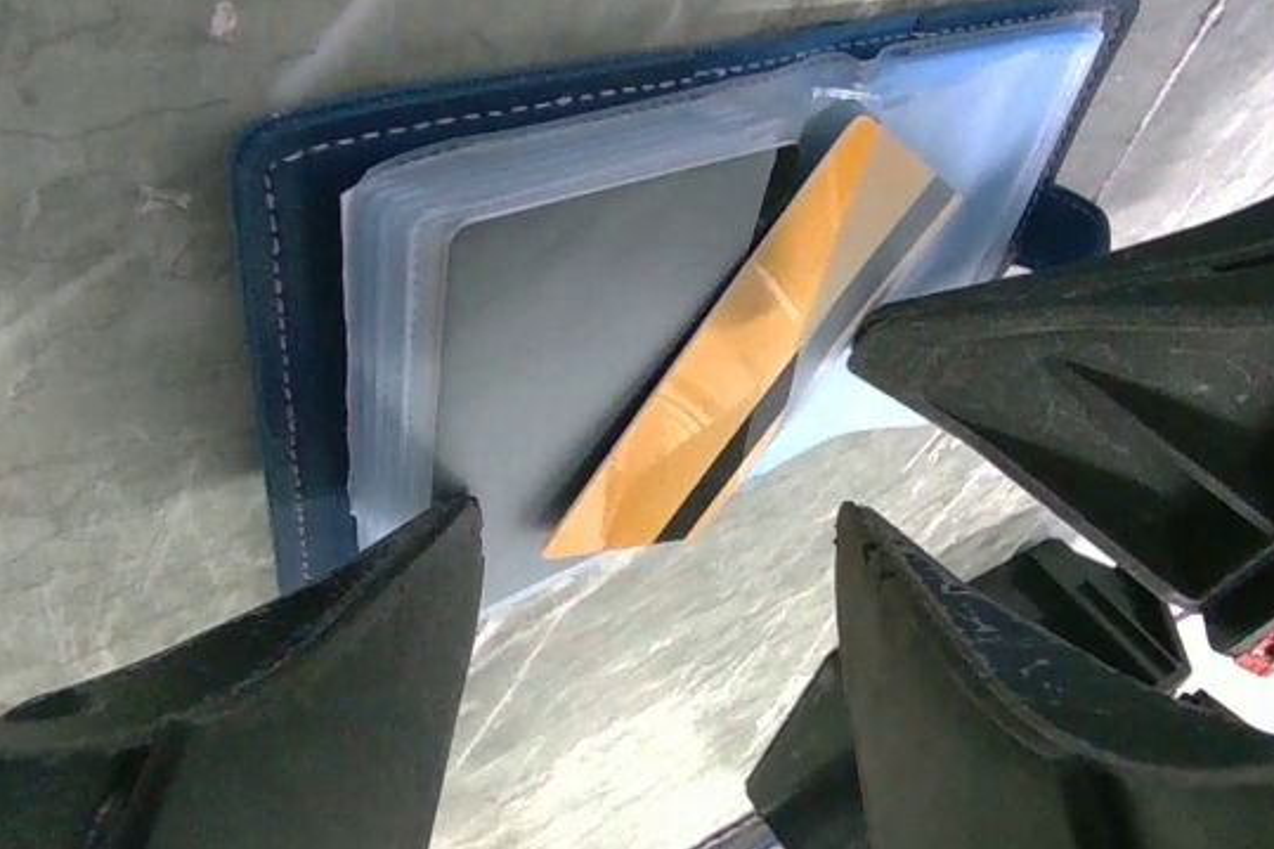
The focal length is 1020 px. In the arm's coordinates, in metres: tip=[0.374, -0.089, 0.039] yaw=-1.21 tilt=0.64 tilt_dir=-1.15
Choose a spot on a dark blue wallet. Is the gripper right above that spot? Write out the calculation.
Dark blue wallet: pixel (310, 147)
Where the gripper would land: (587, 443)
Error right in the image ≈ -0.024 m
Error up in the image ≈ 0.060 m
Image right, in the arm's axes = (cos(yaw), sin(yaw)) = (cos(-1.21), sin(-1.21)) = (0.353, -0.936)
Image up, in the arm's axes = (-sin(yaw), cos(yaw)) = (0.936, 0.353)
Move = error right · image right + error up · image up = -0.024 · (0.353, -0.936) + 0.060 · (0.936, 0.353) = (0.048, 0.044) m
Target = tip + move = (0.374, -0.089) + (0.048, 0.044) = (0.422, -0.045) m
Distance to move = √(0.048² + 0.044²) = 0.065 m
Lined up (within 0.02 m)? 0.065 ≥ 0.02, so no
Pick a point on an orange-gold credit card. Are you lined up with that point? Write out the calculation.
Orange-gold credit card: pixel (868, 211)
Where the gripper would land: (587, 443)
Error right in the image ≈ 0.056 m
Error up in the image ≈ 0.020 m
Image right, in the arm's axes = (cos(yaw), sin(yaw)) = (cos(-1.21), sin(-1.21)) = (0.353, -0.936)
Image up, in the arm's axes = (-sin(yaw), cos(yaw)) = (0.936, 0.353)
Move = error right · image right + error up · image up = 0.056 · (0.353, -0.936) + 0.020 · (0.936, 0.353) = (0.038, -0.045) m
Target = tip + move = (0.374, -0.089) + (0.038, -0.045) = (0.412, -0.134) m
Distance to move = √(0.038² + (-0.045)²) = 0.059 m
Lined up (within 0.02 m)? 0.059 ≥ 0.02, so no
